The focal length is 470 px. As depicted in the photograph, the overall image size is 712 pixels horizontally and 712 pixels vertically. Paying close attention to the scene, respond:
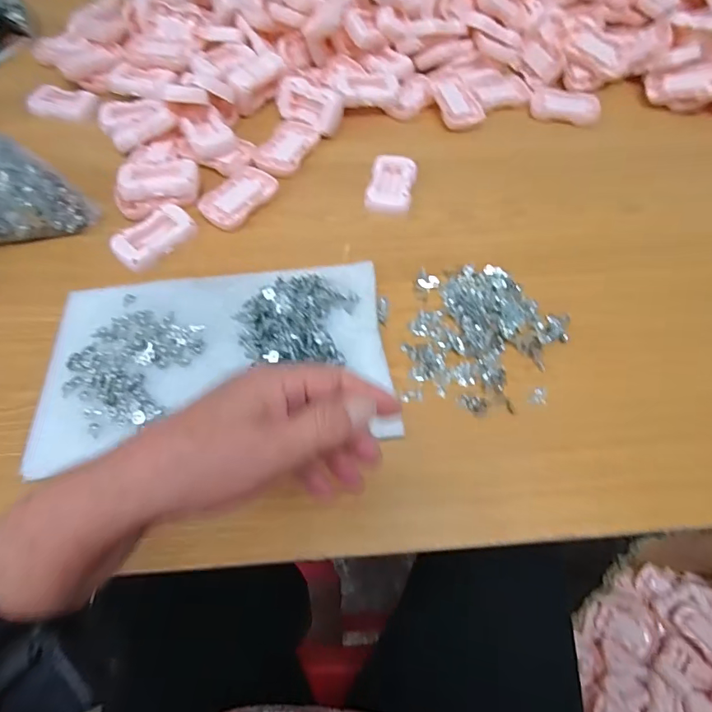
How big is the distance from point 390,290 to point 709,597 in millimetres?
933

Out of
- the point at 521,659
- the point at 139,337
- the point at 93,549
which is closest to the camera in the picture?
the point at 93,549

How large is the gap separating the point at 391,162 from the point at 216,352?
30.8cm

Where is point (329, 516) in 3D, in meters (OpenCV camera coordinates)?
(-0.021, 0.126, 0.383)

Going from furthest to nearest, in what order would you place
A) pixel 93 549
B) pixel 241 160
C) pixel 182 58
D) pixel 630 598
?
pixel 630 598 > pixel 182 58 > pixel 241 160 > pixel 93 549

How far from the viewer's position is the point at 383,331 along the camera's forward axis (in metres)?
0.45

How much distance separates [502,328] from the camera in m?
0.45

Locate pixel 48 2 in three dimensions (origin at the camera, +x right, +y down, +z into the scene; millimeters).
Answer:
(-575, -662, 828)

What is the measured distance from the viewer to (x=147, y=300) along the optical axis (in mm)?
470

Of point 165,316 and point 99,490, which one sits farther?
point 165,316

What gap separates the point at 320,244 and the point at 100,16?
563 mm

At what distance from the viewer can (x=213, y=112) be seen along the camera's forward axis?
573 mm

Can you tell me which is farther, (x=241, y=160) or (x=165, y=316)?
(x=241, y=160)

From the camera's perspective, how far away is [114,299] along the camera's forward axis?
0.47m

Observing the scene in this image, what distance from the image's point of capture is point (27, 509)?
22.2cm

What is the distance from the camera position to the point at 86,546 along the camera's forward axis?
0.22m

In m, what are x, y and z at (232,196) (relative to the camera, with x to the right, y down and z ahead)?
(-0.141, -0.184, 0.526)

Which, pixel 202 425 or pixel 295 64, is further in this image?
pixel 295 64

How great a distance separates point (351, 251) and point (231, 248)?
132 mm

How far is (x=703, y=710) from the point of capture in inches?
31.41

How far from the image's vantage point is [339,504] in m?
0.39

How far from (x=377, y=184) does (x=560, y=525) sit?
392 millimetres

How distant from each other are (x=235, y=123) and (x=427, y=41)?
0.29m
